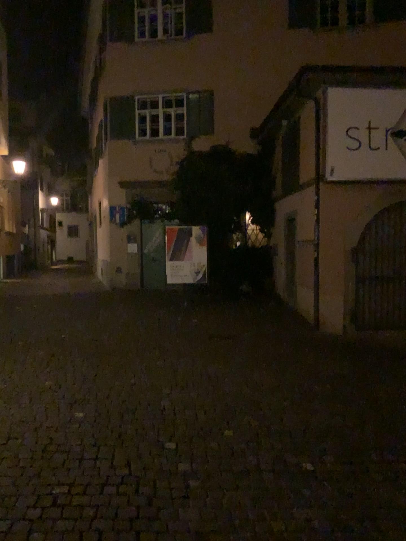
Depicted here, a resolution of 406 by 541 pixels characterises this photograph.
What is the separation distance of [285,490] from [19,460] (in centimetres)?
182

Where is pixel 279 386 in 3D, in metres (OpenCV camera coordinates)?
(0.85, 1.35, 4.96)

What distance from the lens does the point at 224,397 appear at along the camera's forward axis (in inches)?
180

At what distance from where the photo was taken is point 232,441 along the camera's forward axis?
3.61 metres

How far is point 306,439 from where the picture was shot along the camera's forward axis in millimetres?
3734

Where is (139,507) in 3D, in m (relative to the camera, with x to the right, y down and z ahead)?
(-0.37, 1.43, 2.65)

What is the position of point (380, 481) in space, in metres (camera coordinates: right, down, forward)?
(1.25, 1.52, 3.15)

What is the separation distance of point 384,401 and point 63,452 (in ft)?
10.5

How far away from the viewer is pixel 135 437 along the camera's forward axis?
357 cm

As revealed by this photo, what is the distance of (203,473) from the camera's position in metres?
3.10

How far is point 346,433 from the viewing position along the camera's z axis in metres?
3.89

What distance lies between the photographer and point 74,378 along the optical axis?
15.9ft

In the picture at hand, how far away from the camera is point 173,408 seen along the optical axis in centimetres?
424

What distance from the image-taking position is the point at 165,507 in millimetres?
2676
